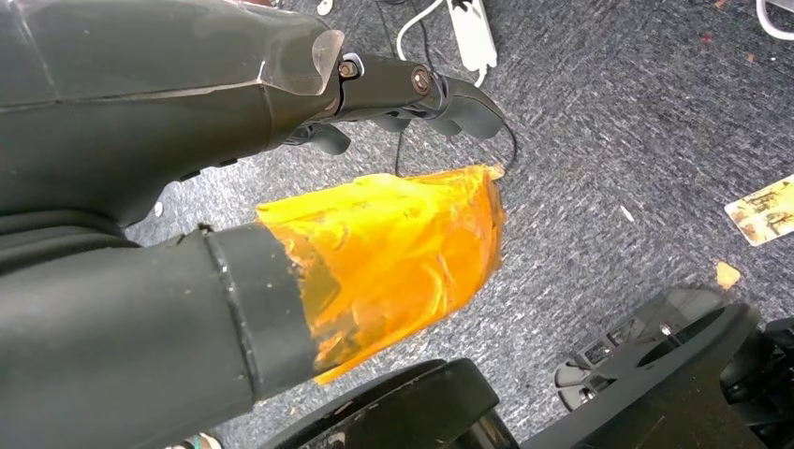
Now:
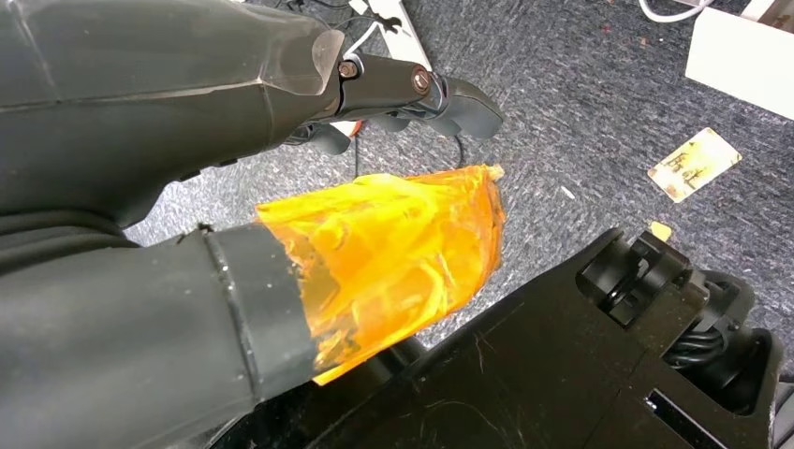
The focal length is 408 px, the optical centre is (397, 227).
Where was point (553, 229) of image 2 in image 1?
[603, 250]
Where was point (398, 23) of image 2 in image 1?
[468, 1]
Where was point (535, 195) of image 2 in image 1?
[589, 209]
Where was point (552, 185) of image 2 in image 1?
[611, 203]
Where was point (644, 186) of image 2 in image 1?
[717, 221]
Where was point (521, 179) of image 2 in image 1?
[576, 190]
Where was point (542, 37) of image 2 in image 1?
[629, 38]
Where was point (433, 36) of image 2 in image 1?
[504, 19]
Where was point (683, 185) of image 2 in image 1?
[764, 228]
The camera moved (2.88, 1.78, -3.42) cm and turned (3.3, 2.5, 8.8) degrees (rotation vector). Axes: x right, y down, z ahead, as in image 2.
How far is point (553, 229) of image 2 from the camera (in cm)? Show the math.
Same point in image 1: (603, 250)
Lens distortion: small
Without the rotation = (603, 250) rotated by (-3.3, -2.5, -8.8) degrees = (585, 243)
Disparity in x = 585 - 553 = 32 px
Pixels from centre = 585 - 397 = 188 px
Depth = (focal length · move right - pixels from centre · move ahead) / disparity = (408 · 2.88 - 188 · (-3.42)) / 32 = (1175.04 - (-642.96)) / 32 = 1818 / 32 = 56.8 cm
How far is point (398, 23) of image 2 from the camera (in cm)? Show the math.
Same point in image 1: (468, 1)
Lens distortion: small
Without the rotation = (468, 1) rotated by (-3.3, -2.5, -8.8) degrees = (416, 25)
Disparity in x = 416 - 398 = 18 px
Pixels from centre = 416 - 397 = 19 px
Depth = (focal length · move right - pixels from centre · move ahead) / disparity = (408 · 2.88 - 19 · (-3.42)) / 18 = (1175.04 - (-64.98)) / 18 = 1240.02 / 18 = 68.9 cm
